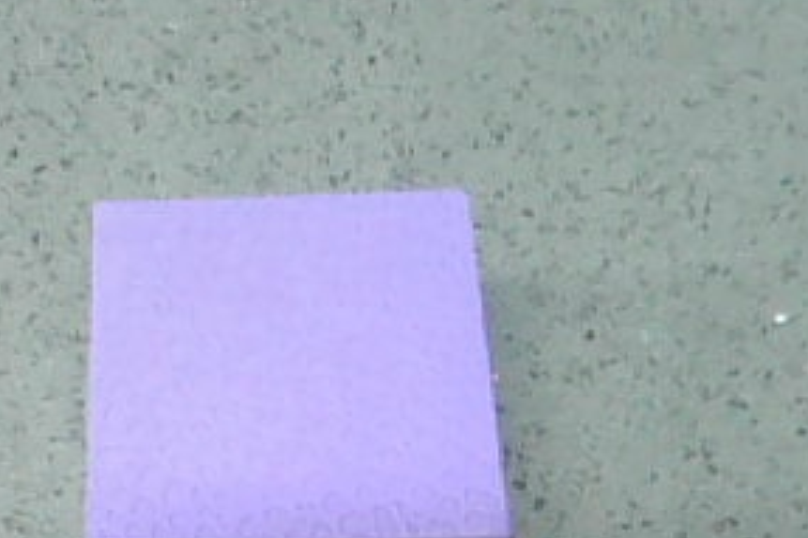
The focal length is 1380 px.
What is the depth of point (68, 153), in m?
0.300
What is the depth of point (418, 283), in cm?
21.3
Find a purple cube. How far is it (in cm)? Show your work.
Pixel: (294, 398)
Opposite edges: (92, 391), (491, 379)
Span in the image = sqrt((491 - 92)**2 + (391 - 379)**2) = 399 px
True span ~ 5.9 cm
Distance = focal length * true span / span in the image = 1380 * 5.9 / 399 = 20.4 cm
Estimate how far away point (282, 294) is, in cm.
21.2
